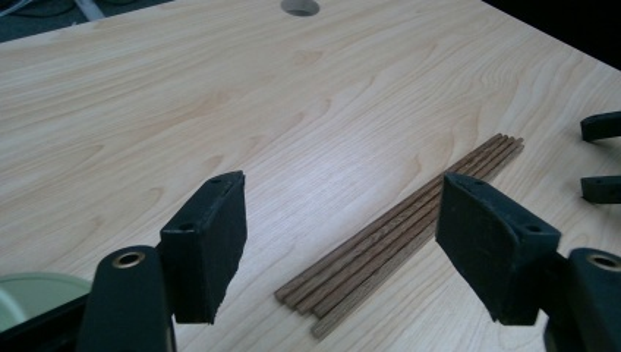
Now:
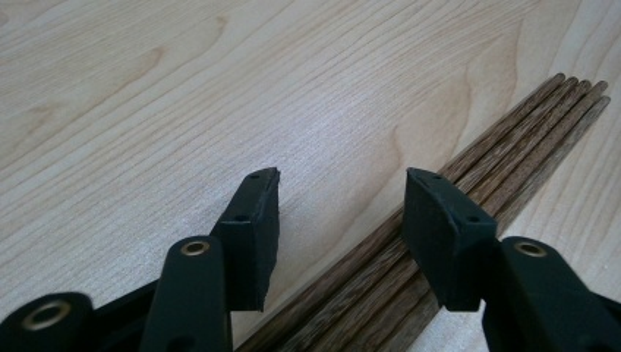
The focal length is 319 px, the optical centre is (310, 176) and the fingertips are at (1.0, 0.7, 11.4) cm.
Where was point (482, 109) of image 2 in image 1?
[459, 148]
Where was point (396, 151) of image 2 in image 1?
[417, 165]
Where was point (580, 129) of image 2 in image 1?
[508, 159]
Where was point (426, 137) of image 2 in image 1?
[433, 159]
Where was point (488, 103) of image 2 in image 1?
[462, 145]
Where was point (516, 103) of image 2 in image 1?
[477, 146]
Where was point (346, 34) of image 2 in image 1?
[390, 109]
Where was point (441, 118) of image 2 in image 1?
[439, 151]
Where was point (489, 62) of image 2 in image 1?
[463, 126]
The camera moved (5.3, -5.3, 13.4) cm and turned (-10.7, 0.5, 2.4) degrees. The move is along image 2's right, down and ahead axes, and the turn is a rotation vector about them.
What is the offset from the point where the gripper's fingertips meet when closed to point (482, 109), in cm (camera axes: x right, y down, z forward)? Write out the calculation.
In image 1: (459, 148)
Lens distortion: small
Without the rotation = (459, 148) rotated by (10.7, -0.5, -2.4) degrees = (458, 80)
Shift in y = 80 − 109 = -29 px
Pixels from centre = 80 − 176 = -96 px
Depth = (focal length × move down − pixels from centre × move ahead) ÷ shift = (319 × (-5.3) − (-96) × 13.4) ÷ (-29) = (-1690.7 − (-1286.4)) ÷ (-29) = -404.3 ÷ (-29) = 13.9 cm
Right of the camera = (x − centre x) × depth ÷ focal length = (482 − 310) × 13.9 ÷ 319 = 7.5 cm
Down from the camera = (y − centre y) × depth ÷ focal length = (109 − 176) × 13.9 ÷ 319 = -2.9 cm
Offset = (right, down, depth) − fingertips = (7.5, -2.9, 13.9) − (1.0, 0.7, 11.4) = (6.5, -3.6, 2.5) cm
Between the fingers? no
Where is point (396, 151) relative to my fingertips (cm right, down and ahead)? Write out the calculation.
In image 1: (417, 165)
Lens distortion: small
Without the rotation = (417, 165) rotated by (10.7, -0.5, -2.4) degrees = (415, 100)
Shift in y = 100 − 151 = -51 px
Pixels from centre = 100 − 176 = -76 px
Depth = (focal length × move down − pixels from centre × move ahead) ÷ shift = (319 × (-5.3) − (-76) × 13.4) ÷ (-51) = (-1690.7 − (-1018.4)) ÷ (-51) = -672.3 ÷ (-51) = 13.2 cm
Right of the camera = (x − centre x) × depth ÷ focal length = (396 − 310) × 13.2 ÷ 319 = 3.6 cm
Down from the camera = (y − centre y) × depth ÷ focal length = (151 − 176) × 13.2 ÷ 319 = -1.0 cm
Offset = (right, down, depth) − fingertips = (3.6, -1.0, 13.2) − (1.0, 0.7, 11.4) = (2.6, -1.7, 1.8) cm
Between the fingers? no
